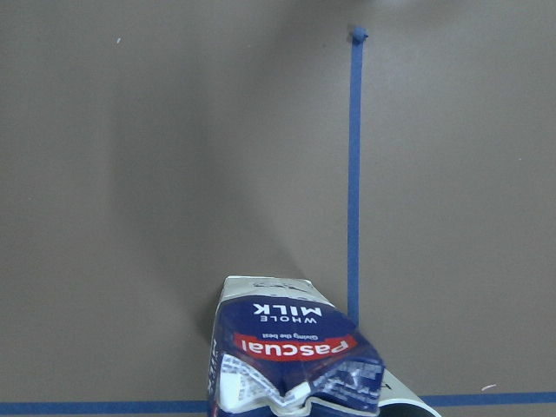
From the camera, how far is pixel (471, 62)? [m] About 0.368 m.
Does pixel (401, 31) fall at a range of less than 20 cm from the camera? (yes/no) No.
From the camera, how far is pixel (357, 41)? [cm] About 35.8 cm.
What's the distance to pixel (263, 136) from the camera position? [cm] About 34.7 cm.
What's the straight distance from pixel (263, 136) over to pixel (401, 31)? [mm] About 157 mm.
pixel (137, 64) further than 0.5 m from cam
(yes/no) No.
